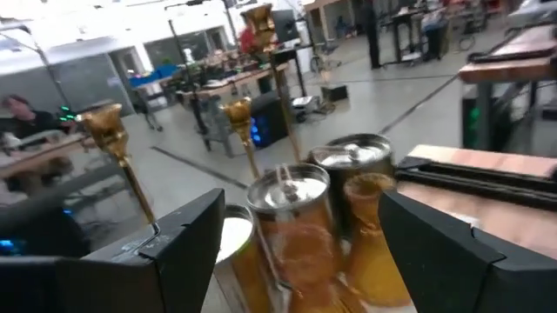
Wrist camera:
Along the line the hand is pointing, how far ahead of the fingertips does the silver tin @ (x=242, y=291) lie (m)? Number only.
0.061
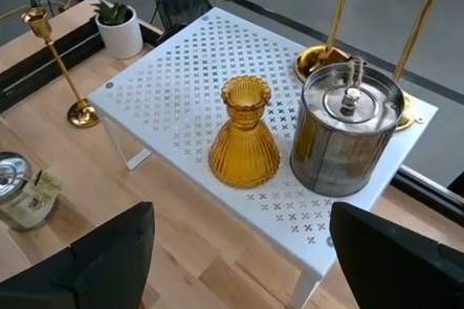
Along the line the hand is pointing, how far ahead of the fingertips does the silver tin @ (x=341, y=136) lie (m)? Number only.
0.138
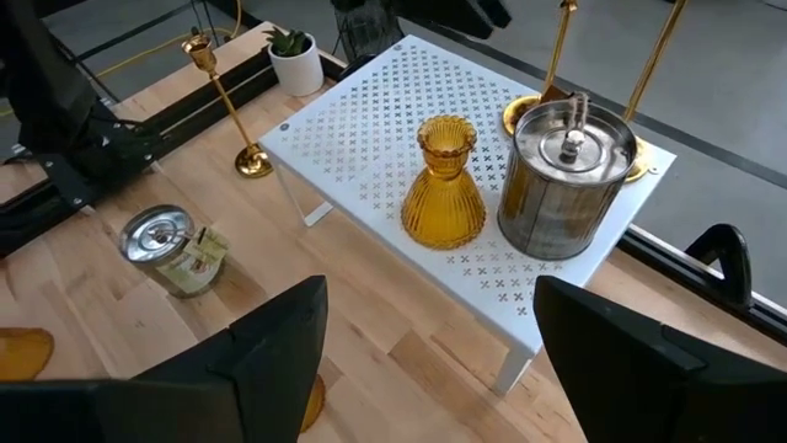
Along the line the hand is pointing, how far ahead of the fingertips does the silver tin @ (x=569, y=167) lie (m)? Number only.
0.147
